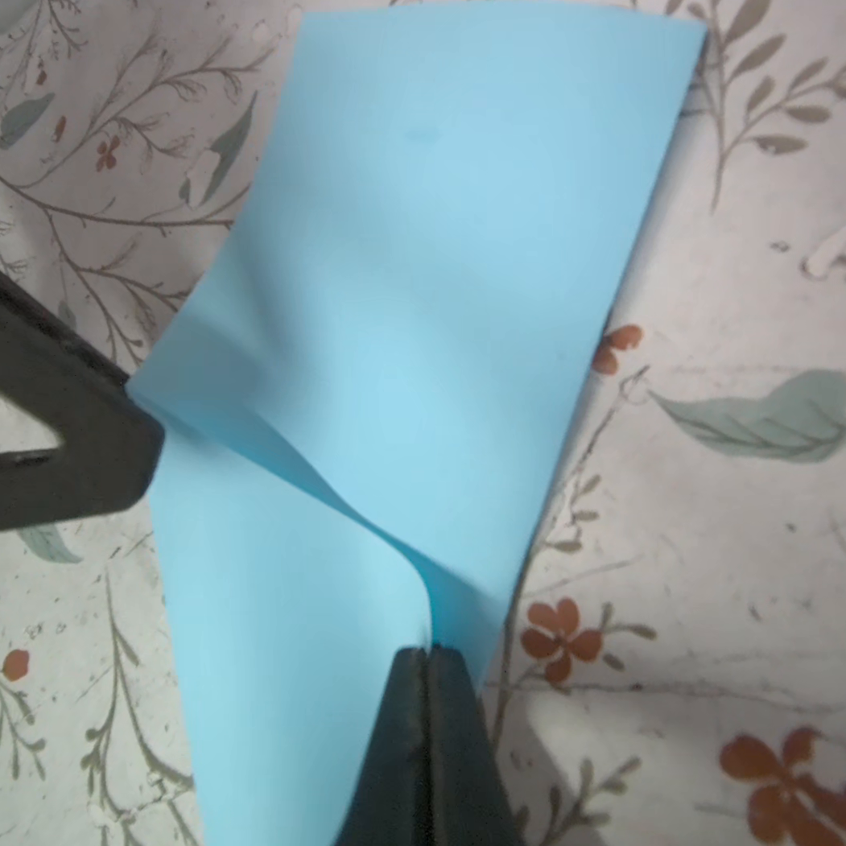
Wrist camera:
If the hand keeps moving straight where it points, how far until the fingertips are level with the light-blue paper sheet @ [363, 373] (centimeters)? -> 4.3
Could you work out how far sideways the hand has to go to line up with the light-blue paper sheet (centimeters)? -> left by 1.3
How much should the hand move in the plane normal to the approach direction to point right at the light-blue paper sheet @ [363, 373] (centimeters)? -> left by 1.3; up by 3.5
